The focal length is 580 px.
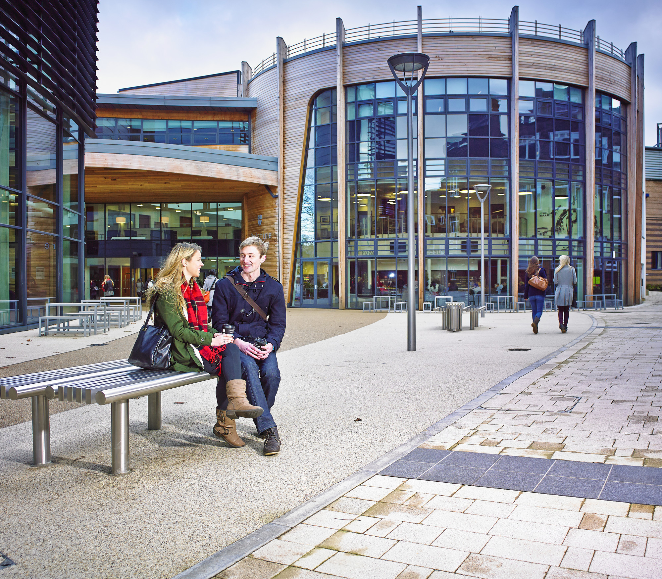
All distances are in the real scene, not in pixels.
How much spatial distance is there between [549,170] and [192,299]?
1061 inches

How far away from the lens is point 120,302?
3088 centimetres

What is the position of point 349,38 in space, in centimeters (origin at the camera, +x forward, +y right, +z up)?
(2833, 90, 1234)

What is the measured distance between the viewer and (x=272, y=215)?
100 feet

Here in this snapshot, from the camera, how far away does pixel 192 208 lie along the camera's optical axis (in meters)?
36.0

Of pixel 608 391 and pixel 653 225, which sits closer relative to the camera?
pixel 608 391

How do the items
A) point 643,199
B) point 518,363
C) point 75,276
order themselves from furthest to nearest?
point 643,199, point 75,276, point 518,363

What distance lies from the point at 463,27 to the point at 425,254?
35.7 feet

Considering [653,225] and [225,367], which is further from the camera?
[653,225]

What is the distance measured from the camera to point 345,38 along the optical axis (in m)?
28.2

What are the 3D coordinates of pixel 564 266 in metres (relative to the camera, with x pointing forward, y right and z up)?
(14.21, 5.77, 0.56)

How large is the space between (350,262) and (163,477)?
24934mm

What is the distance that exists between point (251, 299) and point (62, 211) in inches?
555

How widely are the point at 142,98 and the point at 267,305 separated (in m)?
31.6

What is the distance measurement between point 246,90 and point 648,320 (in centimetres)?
2502

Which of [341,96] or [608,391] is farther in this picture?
[341,96]

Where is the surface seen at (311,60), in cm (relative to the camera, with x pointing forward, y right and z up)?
(2903, -98, 1154)

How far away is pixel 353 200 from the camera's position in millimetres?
28656

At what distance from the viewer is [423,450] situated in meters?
4.45

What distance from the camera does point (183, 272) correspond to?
467 centimetres

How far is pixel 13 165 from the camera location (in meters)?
14.3

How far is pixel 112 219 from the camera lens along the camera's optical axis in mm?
36188

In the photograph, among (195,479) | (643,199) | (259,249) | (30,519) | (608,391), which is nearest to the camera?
(30,519)
